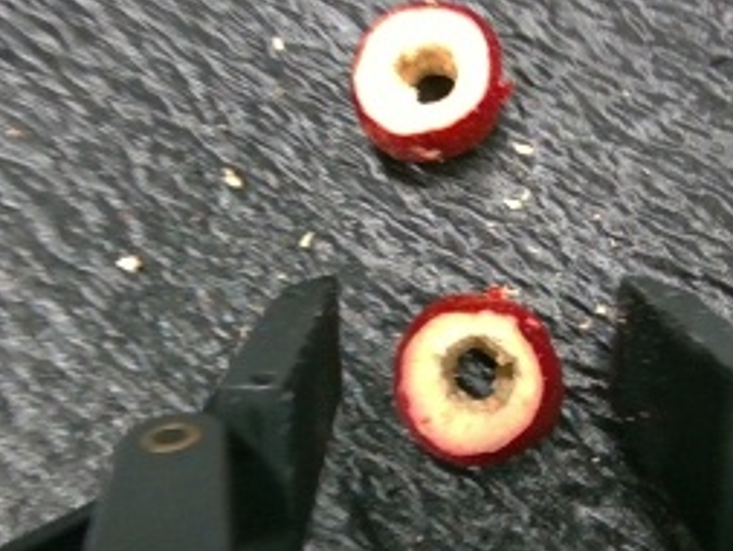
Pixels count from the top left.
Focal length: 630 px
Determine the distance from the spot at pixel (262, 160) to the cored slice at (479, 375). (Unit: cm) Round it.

About 7 cm.

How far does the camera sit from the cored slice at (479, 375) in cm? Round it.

About 12 cm.

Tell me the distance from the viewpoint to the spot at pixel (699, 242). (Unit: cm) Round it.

About 12 cm.

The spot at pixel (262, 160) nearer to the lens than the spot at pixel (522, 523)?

No.

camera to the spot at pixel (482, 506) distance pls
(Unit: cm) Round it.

About 12 cm.

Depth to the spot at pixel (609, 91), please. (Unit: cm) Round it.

About 12 cm.

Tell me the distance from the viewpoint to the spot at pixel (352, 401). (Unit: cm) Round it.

About 13 cm.

